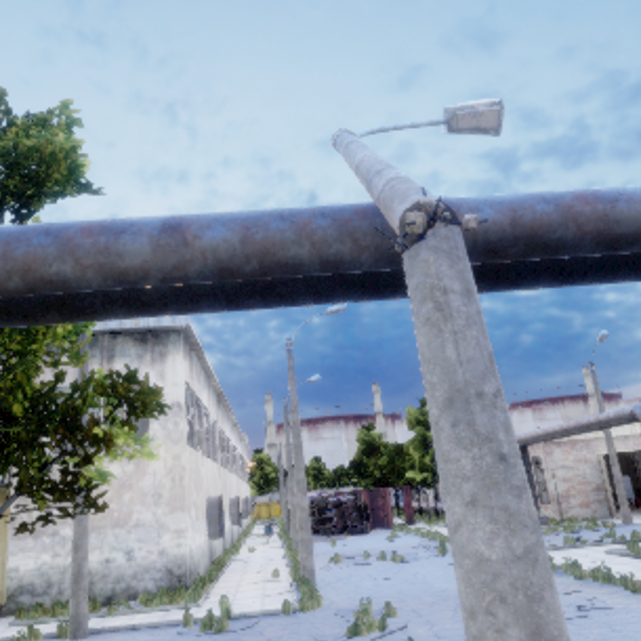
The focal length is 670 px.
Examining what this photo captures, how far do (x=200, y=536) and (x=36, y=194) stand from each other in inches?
907

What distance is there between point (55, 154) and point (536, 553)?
9815 millimetres

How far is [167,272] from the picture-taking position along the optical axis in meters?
5.35

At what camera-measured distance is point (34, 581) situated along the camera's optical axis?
81.2 feet

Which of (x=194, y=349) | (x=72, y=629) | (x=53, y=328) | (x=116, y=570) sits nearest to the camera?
(x=53, y=328)

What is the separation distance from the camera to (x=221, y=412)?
4883 cm

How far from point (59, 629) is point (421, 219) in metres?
19.0

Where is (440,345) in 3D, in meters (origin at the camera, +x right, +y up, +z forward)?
(0.66, -0.12, 3.78)

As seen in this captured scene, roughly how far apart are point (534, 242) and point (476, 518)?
2.90 meters

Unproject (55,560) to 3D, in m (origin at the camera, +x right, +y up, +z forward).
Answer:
(-9.63, -8.53, 24.95)

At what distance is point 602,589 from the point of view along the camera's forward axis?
749 inches

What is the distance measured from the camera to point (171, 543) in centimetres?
2537

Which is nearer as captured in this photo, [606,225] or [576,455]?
[606,225]

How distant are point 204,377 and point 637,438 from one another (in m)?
29.3

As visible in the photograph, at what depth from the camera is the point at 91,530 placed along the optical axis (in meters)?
25.3

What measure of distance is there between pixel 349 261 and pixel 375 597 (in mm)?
17957

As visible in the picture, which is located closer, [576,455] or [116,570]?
[116,570]

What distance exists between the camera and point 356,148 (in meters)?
6.51

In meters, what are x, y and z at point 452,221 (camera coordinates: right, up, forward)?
(0.82, 0.63, 4.17)

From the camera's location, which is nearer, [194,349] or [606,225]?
[606,225]

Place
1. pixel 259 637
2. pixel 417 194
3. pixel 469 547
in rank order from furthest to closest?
pixel 259 637, pixel 417 194, pixel 469 547

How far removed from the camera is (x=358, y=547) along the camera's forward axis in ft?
132

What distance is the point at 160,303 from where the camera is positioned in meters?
6.23
